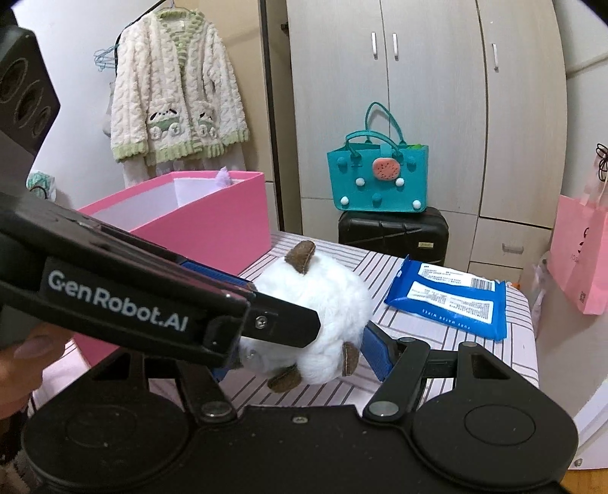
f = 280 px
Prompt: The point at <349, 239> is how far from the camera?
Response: 0.859 m

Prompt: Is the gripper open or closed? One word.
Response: Closed

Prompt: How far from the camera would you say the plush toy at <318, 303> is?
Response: 0.126 m

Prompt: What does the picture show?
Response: A gripper marked GenRobot.AI holds a white plush toy over a striped table with a pink box and a blue packet, with a teal bag and cabinets behind.

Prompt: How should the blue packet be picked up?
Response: Grip it gently by its edges so the soft packaging isn't crushed or torn.

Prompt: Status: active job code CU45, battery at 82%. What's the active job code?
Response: The active job code is CU45.

